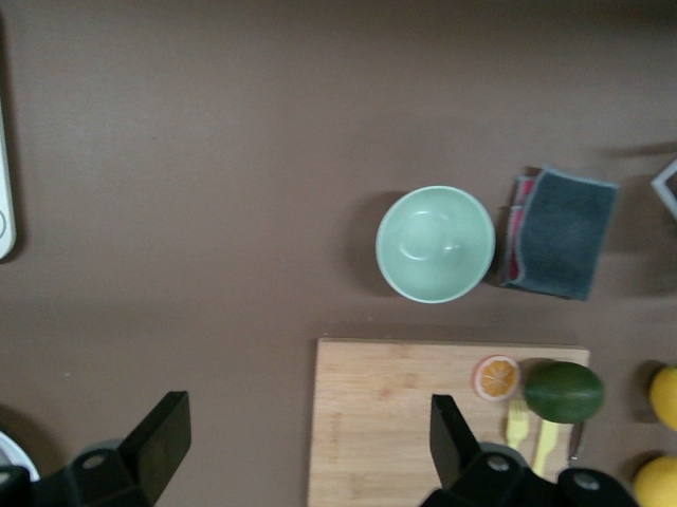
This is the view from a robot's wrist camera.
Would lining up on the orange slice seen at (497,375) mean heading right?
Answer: yes
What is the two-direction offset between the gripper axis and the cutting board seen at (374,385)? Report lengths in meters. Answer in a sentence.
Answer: In gripper coordinates, pointing the fingers straight at the cutting board seen at (374,385) calls for a shift of 0.053 m right and 0.127 m down.
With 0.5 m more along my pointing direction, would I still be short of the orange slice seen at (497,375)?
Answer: no
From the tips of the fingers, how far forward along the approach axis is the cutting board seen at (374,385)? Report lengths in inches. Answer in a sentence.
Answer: The cutting board seen at (374,385) lies ahead of the gripper tips, along the gripper axis, by 11.8 in.
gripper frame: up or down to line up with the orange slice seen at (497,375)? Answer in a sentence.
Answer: For pointing at the orange slice seen at (497,375), the required vertical shift in the gripper's frame is down.
